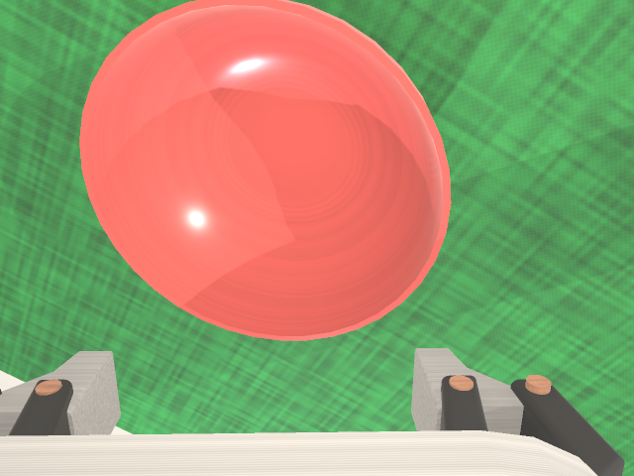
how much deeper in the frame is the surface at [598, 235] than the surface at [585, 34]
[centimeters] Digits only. 5
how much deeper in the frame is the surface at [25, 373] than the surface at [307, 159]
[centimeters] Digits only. 15
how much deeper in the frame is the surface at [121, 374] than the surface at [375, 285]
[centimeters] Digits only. 14
